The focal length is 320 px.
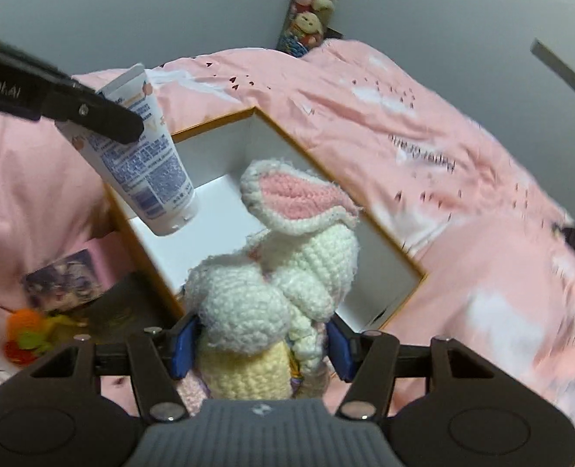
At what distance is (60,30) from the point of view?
2.777 ft

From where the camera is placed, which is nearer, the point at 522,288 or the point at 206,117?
the point at 522,288

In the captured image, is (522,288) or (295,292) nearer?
(295,292)

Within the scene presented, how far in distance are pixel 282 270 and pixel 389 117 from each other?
72.7 cm

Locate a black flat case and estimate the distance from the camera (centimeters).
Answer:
(126,308), 29.2 centimeters

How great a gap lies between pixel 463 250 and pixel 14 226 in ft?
1.718

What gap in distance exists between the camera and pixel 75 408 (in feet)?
0.159

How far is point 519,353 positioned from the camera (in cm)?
24.3

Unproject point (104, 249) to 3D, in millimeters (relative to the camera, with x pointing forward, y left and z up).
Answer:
(339, 213, -18)

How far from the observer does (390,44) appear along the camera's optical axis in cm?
169.8

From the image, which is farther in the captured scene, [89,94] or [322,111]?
[322,111]

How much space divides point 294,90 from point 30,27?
3.434 feet

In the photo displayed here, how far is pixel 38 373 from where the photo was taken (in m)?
0.059

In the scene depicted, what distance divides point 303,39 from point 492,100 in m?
1.224

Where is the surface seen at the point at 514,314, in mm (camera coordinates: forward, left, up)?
(286, -251, -87)

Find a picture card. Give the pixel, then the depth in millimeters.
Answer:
(65, 282), 290 millimeters

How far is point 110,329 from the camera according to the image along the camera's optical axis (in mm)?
286

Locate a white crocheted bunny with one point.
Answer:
[265,295]

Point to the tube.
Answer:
(148, 173)

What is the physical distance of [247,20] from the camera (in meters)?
1.629

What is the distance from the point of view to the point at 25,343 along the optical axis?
20.5 centimetres

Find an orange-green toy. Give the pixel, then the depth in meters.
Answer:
[26,334], 0.209 meters
